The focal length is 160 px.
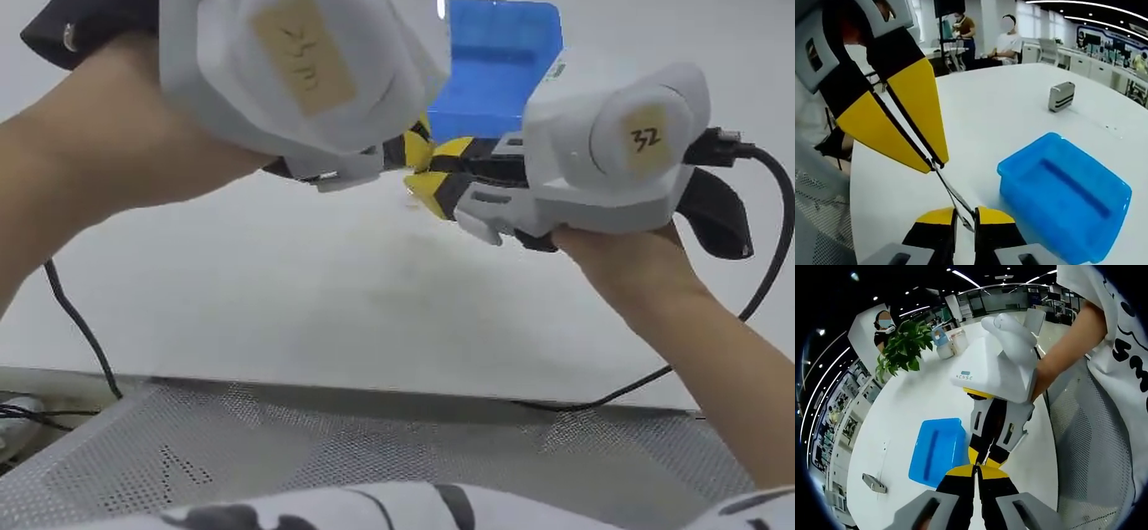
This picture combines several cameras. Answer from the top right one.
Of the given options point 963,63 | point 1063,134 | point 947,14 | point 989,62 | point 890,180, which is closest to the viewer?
point 890,180

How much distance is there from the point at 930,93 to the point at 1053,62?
2.761m

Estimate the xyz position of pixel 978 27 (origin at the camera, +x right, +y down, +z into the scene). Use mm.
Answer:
(225, -2872, 3660)

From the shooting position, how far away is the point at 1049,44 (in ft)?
6.724

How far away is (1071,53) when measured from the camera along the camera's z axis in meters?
1.946

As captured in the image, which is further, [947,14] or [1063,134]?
[947,14]

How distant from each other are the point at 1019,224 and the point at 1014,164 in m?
0.080

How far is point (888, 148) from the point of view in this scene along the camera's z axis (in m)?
0.063

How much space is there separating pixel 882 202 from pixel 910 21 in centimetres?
23.5

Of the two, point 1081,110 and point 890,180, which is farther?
point 1081,110

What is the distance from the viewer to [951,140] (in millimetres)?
317

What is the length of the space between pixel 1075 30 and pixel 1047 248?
7170mm

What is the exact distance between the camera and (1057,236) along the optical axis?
0.125 metres

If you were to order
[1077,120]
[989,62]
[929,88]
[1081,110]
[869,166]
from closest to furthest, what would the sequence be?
[929,88] → [869,166] → [1077,120] → [1081,110] → [989,62]

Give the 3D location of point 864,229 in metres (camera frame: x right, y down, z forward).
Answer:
(-0.147, 0.138, 0.153)

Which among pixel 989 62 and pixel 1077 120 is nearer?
pixel 1077 120

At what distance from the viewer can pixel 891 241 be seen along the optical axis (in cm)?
14.8

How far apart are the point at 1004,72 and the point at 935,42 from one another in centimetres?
304.0

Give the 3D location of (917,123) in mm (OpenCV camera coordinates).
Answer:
(-24, -4, 67)

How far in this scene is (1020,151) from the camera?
0.206m

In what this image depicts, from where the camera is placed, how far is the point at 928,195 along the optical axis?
8.34 inches

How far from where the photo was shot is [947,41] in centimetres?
152.5

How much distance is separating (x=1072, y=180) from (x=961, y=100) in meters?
0.369
